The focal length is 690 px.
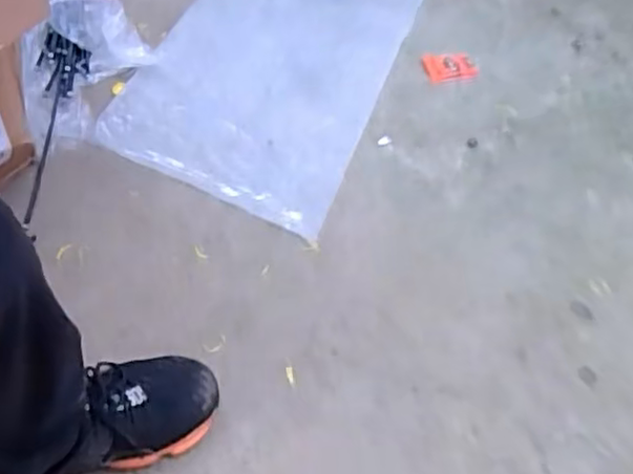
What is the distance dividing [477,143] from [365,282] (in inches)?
12.70

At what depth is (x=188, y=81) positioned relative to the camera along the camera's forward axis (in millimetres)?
1036

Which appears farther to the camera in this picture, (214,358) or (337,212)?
(337,212)

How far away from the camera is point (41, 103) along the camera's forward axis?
3.226 ft

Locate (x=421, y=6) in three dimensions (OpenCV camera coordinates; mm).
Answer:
(191, -430, 1310)

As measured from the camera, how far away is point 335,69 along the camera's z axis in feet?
3.788

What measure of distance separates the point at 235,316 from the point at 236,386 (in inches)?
3.29

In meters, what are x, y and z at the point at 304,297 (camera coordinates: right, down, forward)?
(-0.020, 0.070, 0.895)

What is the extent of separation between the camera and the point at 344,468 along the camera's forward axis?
79.7 centimetres

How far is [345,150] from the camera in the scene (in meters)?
1.054

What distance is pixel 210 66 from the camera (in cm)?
105.9

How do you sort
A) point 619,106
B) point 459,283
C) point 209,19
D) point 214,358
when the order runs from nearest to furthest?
point 214,358 → point 459,283 → point 209,19 → point 619,106

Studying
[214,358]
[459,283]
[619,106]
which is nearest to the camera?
[214,358]

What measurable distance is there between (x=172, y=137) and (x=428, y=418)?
0.480 meters

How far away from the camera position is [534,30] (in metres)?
1.352

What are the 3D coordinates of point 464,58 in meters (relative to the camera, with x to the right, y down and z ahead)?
(0.240, -0.305, 1.215)

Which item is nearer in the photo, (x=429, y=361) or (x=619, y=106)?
(x=429, y=361)

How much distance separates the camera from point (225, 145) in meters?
0.990

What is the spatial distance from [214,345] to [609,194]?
25.13 inches

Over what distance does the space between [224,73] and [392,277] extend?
1.289 ft

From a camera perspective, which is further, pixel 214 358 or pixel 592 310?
pixel 592 310

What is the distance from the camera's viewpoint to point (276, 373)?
2.742ft

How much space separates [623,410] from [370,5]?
74.3 cm
